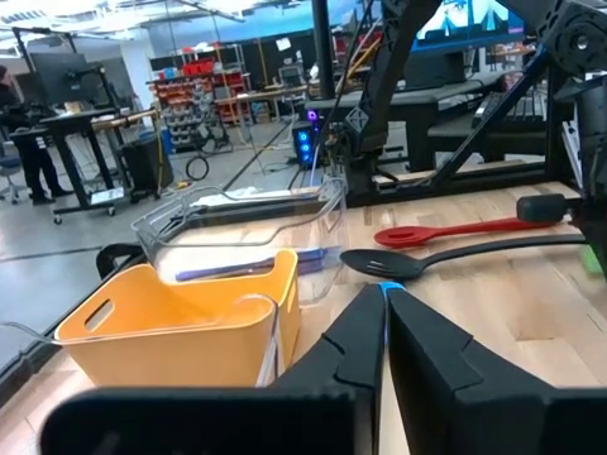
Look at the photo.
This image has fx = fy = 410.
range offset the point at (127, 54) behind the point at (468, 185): 3.551 m
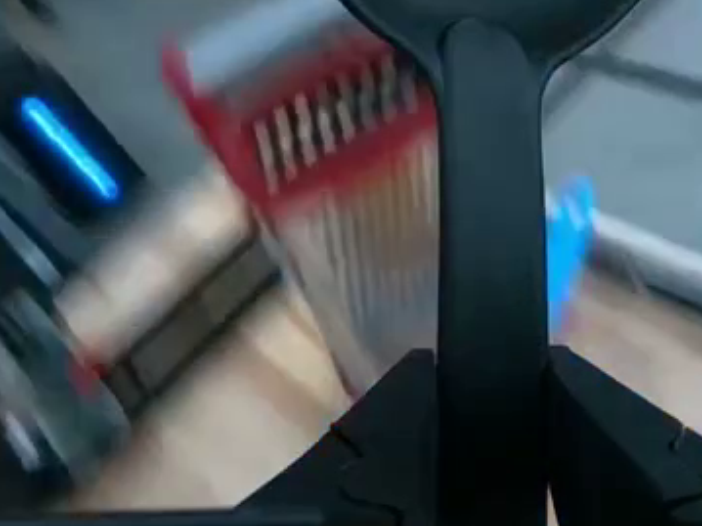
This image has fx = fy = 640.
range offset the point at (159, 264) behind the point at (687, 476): 0.531 m
